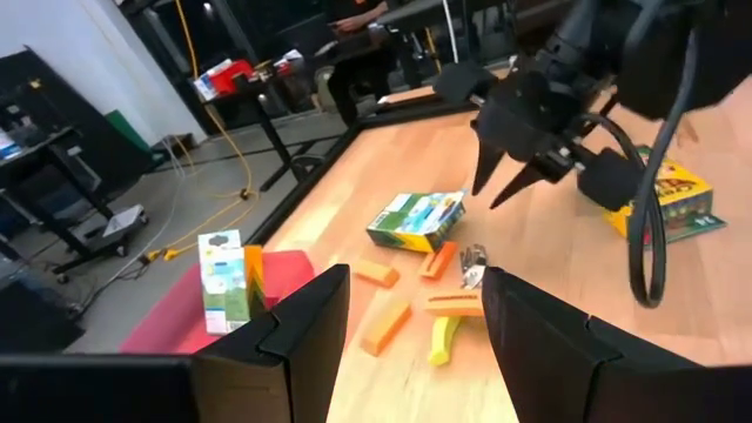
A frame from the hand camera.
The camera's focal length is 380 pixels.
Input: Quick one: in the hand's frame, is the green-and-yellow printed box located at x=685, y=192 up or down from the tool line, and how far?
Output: It's 3.7 centimetres down.
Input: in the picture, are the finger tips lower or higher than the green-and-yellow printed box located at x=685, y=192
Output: The finger tips are lower in the picture.
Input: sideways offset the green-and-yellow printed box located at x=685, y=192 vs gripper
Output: 25.5 centimetres to the right, roughly.
